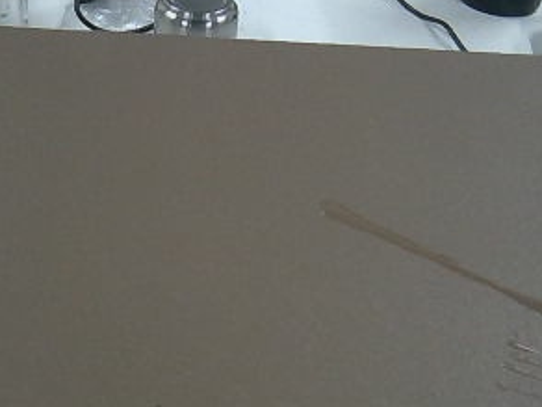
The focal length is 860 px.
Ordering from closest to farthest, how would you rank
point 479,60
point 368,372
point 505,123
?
point 368,372 < point 505,123 < point 479,60

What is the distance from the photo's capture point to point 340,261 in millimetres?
323

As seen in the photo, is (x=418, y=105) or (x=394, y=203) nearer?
(x=394, y=203)

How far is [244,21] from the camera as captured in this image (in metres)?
0.690

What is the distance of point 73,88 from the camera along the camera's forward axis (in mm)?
394

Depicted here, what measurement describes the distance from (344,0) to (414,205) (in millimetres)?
415

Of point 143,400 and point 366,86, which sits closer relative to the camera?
point 143,400

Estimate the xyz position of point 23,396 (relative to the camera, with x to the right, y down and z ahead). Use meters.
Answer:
(-0.076, 0.059, 0.256)

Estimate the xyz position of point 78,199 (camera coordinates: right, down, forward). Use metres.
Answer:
(-0.075, -0.002, 0.333)

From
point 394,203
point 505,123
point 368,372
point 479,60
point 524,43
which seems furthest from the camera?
point 524,43

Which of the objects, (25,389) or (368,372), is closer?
(25,389)

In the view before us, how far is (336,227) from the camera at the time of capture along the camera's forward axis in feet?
1.108

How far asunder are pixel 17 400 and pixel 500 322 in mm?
166

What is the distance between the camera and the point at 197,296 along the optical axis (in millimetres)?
300

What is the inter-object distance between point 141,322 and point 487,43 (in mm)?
494

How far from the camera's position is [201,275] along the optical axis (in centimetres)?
30.7

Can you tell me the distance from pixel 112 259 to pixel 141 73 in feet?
0.429

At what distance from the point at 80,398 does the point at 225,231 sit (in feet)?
0.311

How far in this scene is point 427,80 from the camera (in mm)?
434

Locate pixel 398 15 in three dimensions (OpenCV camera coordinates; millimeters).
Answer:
(101, -151, 723)

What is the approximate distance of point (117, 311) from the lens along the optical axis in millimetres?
289

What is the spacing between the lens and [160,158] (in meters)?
0.360

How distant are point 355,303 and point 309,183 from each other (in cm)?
7.0
